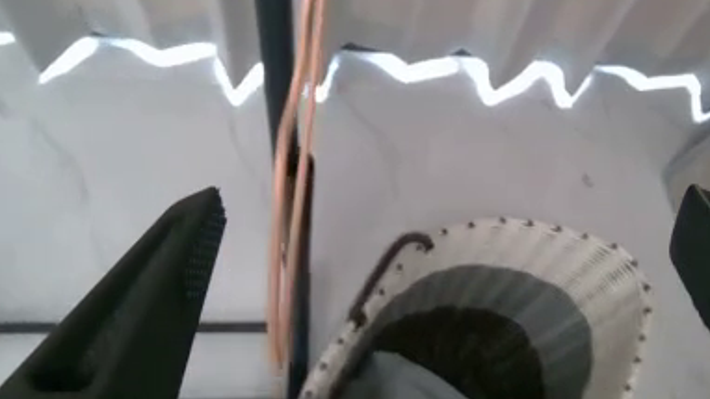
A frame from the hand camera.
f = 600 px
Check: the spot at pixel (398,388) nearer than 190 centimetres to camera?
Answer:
yep
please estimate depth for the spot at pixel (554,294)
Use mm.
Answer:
897 millimetres
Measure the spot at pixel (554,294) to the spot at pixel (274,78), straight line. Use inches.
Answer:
26.0 inches
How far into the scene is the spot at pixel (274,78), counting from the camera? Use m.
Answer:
0.388 metres
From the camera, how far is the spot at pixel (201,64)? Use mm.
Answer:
1388 millimetres
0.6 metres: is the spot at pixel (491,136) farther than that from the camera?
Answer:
yep
